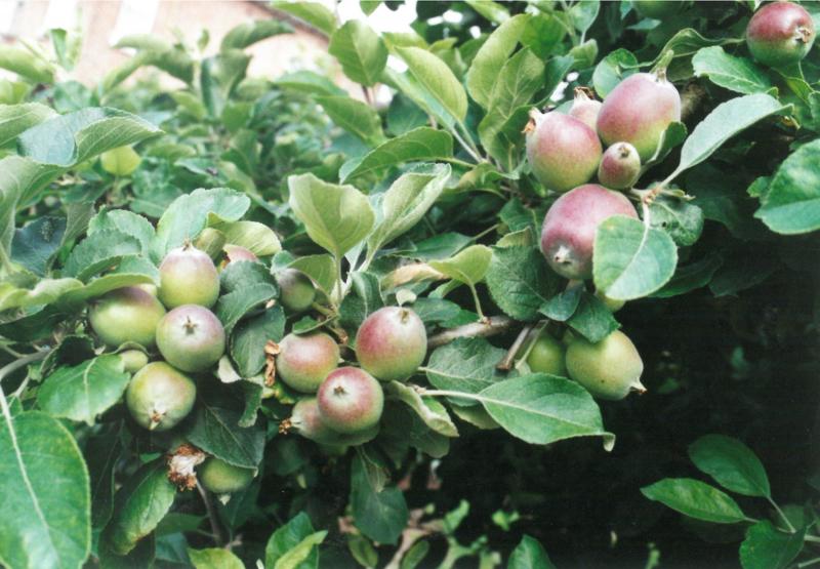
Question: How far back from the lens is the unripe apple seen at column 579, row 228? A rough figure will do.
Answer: 50 centimeters

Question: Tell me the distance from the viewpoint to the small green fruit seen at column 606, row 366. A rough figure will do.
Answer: 52 centimeters

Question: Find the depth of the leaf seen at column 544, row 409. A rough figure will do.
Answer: 51 centimeters

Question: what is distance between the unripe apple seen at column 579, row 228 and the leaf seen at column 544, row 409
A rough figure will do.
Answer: 9 centimeters

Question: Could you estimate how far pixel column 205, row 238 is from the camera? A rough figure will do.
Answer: 56 centimeters

